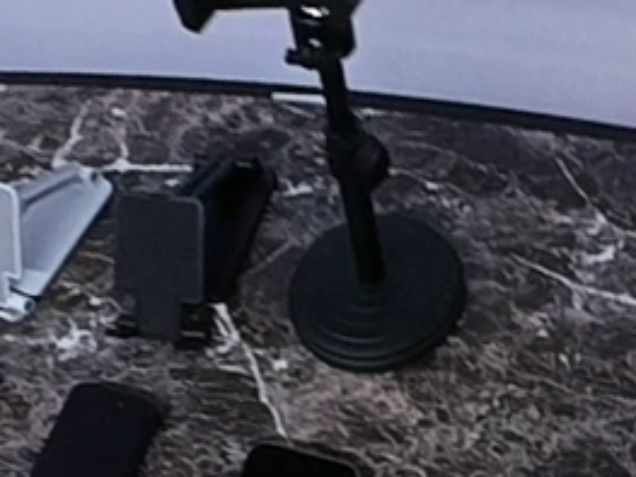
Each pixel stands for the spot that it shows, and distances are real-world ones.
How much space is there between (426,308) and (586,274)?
105 millimetres

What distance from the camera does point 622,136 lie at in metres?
0.59

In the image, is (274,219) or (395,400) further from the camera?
(274,219)

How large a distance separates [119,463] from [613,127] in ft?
1.38

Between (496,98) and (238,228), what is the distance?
0.724 feet

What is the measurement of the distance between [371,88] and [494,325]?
0.25 metres

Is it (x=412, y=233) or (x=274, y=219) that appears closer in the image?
(x=412, y=233)

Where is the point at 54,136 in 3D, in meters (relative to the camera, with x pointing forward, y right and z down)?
(0.710, -0.233, -0.093)

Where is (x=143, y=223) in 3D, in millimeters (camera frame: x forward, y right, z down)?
(526, -112, -11)

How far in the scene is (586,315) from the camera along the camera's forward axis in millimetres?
484

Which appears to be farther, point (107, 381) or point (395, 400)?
point (107, 381)

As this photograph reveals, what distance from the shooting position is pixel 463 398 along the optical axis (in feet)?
1.54

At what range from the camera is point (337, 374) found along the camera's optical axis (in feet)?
1.64

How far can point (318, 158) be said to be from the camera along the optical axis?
61.4 centimetres

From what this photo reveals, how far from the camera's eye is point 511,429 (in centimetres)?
45.1

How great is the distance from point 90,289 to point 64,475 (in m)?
0.15

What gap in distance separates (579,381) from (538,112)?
24.1cm

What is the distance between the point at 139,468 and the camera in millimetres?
490

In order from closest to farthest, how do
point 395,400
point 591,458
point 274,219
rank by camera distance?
point 591,458, point 395,400, point 274,219

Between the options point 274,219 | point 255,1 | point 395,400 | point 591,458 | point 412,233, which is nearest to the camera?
point 255,1

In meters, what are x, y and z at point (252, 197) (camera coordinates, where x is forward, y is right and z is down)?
(0.592, -0.047, -0.029)

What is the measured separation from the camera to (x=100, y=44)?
74.5 centimetres

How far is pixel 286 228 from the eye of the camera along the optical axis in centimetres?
58.0
